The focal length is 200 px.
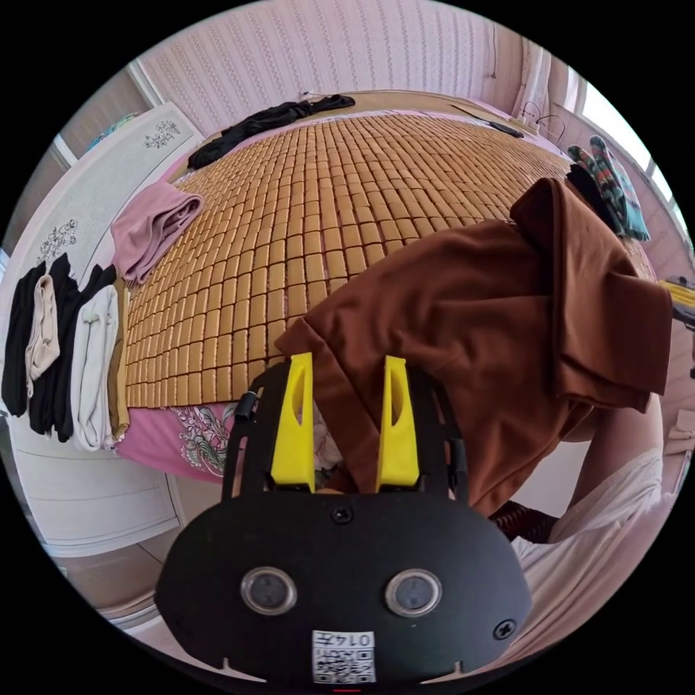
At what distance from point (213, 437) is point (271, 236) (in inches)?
9.14

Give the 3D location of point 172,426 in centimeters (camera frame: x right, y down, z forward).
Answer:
(-20.3, 8.3, 17.3)

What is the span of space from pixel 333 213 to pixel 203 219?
257 mm

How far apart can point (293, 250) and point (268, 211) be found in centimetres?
10.7

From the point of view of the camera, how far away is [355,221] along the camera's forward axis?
0.660 ft

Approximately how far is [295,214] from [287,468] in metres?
0.268

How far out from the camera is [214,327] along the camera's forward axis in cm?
19.0

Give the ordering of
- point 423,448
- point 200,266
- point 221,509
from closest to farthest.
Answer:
point 221,509 → point 423,448 → point 200,266

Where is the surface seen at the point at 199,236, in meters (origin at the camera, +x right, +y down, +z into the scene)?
(-0.245, -0.193, 0.246)

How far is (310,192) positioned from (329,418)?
286 mm

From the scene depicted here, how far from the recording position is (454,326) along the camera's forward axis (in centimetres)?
14.1

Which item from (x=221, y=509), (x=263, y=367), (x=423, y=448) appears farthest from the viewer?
(x=263, y=367)

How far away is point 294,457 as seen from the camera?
6.6 centimetres

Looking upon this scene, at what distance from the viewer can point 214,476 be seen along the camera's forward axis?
166 millimetres

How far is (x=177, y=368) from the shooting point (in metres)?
0.184

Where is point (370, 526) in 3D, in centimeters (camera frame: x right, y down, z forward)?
(0.6, 4.6, 4.2)

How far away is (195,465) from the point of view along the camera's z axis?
0.165m

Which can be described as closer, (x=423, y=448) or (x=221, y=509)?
(x=221, y=509)

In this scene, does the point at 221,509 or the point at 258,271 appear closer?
the point at 221,509

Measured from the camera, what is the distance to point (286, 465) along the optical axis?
2.48 inches

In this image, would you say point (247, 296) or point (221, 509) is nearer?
point (221, 509)

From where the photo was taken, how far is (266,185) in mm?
250
